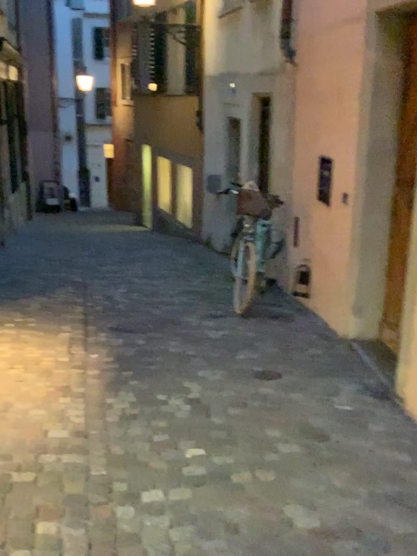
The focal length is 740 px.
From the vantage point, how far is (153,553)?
8.23 feet

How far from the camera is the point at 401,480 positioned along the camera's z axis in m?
3.05

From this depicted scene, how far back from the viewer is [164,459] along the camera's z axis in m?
3.31

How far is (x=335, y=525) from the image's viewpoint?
268 centimetres

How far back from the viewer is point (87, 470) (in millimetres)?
3179

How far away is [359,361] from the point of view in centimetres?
481

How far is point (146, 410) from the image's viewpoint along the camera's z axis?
13.0ft

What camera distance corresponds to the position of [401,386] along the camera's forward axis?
13.5 feet

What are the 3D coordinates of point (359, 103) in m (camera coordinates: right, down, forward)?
(0.97, -1.12, 4.79)

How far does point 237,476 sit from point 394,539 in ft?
2.51

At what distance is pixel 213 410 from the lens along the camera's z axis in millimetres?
3957

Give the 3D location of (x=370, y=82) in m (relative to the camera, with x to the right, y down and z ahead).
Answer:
(1.02, -1.23, 4.71)

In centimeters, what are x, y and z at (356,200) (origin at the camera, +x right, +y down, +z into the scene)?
(98, -51, 495)
